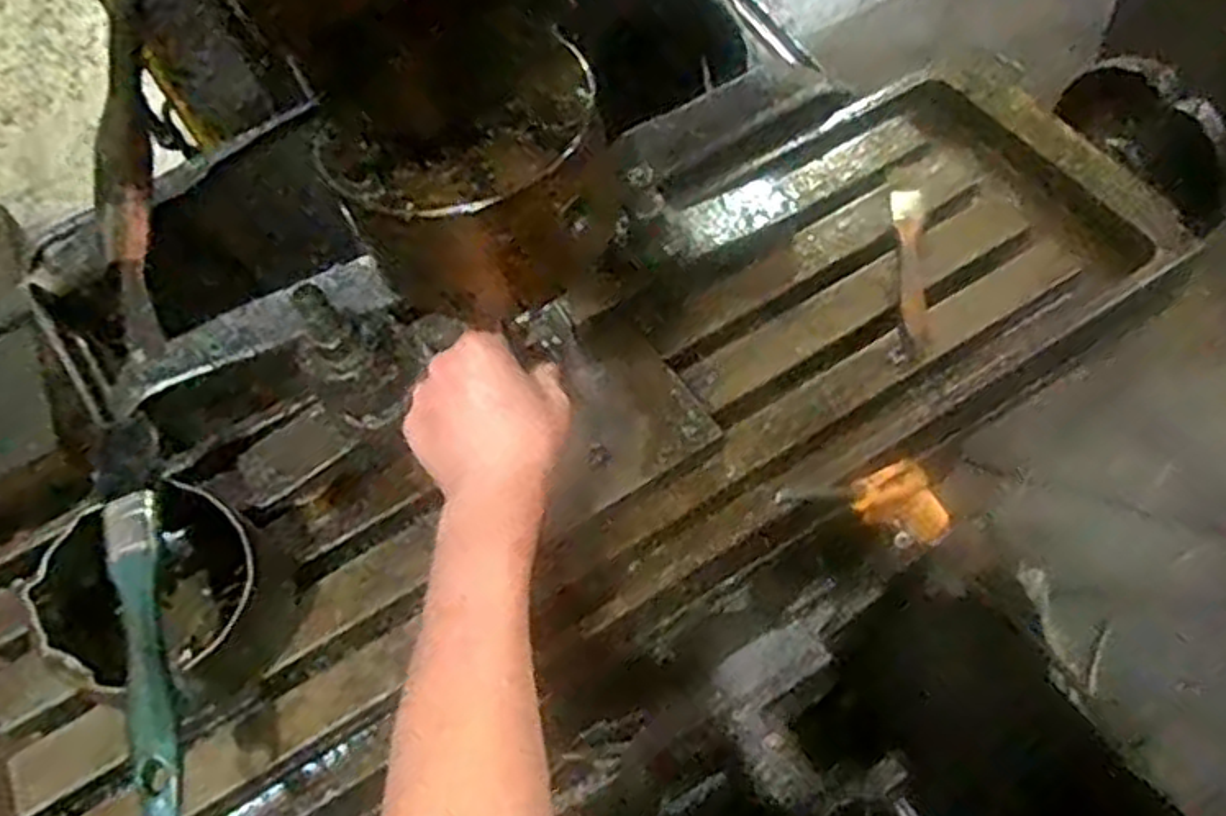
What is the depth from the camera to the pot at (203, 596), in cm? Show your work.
Edge pixels: (21, 596), (298, 596)
True span parallel to the image plane ~ 14.6 cm
Apparent span = 298 - 21 = 277 px
Focal length ~ 930 px
Distance from the camera = focal length * true span / apparent span = 930 * 14.6 / 277 = 49.0 cm
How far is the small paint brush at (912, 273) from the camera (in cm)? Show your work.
Edge pixels: (908, 188), (912, 357)
True span parallel to the image plane ~ 10.9 cm
Apparent span = sqrt((912 - 908)**2 + (357 - 188)**2) = 169 px
Distance from the camera = focal length * true span / apparent span = 930 * 10.9 / 169 = 60.0 cm
